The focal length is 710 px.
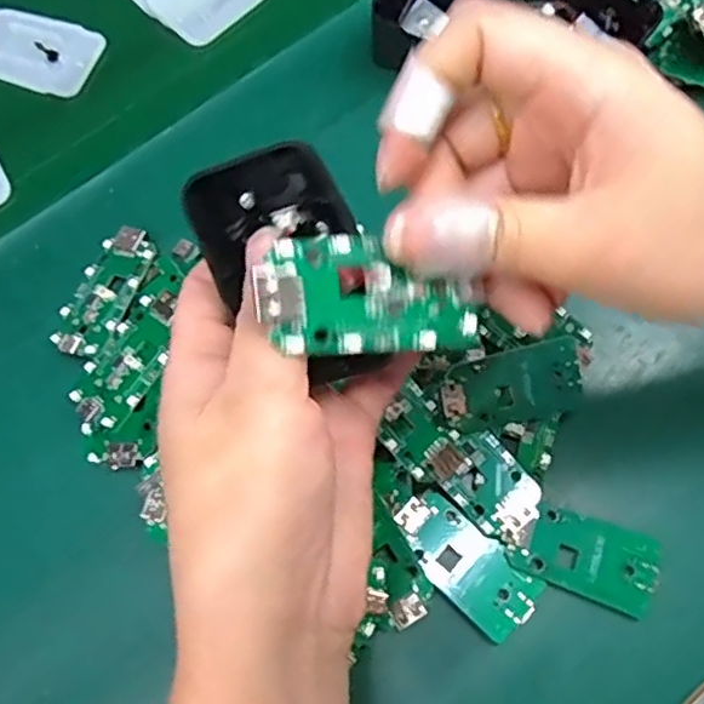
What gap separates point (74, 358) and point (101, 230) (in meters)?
0.066

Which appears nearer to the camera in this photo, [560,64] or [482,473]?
[560,64]

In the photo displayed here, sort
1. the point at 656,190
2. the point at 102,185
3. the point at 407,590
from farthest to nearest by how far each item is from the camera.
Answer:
the point at 102,185 → the point at 407,590 → the point at 656,190

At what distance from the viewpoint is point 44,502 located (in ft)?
1.005

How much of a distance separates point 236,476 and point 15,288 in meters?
0.226

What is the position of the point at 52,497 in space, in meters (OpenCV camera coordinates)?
(-0.128, 0.063, 0.308)

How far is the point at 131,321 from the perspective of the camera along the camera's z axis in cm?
31.9

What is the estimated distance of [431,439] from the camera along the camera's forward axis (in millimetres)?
289

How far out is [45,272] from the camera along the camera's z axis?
1.123 ft

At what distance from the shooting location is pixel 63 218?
0.349 m

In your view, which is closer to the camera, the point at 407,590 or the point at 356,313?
the point at 356,313

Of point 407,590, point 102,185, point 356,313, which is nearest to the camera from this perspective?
point 356,313

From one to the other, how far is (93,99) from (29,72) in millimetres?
37

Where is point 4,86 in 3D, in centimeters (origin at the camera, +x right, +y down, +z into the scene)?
(-18.3, -13.9, 38.4)

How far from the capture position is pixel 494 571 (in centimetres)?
28.2

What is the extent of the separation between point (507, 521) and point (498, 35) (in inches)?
7.38

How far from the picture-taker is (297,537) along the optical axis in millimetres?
171

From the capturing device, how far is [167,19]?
0.391 metres

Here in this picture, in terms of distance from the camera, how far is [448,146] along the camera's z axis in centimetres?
19.8

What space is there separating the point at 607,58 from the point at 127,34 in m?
0.307

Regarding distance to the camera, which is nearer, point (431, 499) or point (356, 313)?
point (356, 313)

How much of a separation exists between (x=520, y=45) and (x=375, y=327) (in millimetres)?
78

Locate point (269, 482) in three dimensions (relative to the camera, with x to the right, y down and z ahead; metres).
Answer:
(-0.020, 0.031, 0.169)
